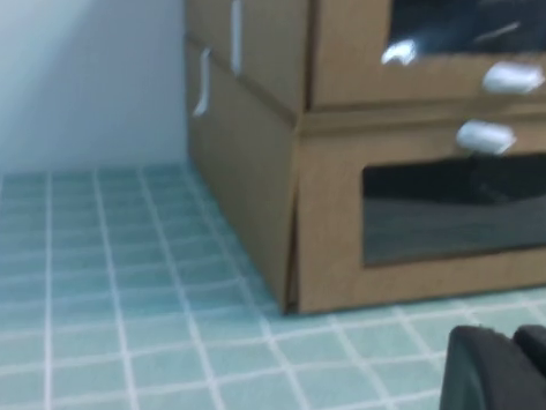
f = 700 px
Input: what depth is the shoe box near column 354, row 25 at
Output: 41.3 centimeters
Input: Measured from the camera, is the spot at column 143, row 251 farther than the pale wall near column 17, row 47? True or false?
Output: False
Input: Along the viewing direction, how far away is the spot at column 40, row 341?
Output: 43.2 centimeters
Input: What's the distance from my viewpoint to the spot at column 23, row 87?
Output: 67.8 centimeters
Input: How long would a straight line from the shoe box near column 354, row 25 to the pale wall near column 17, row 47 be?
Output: 38.6 centimeters
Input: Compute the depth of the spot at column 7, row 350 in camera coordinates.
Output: 42.1 centimeters
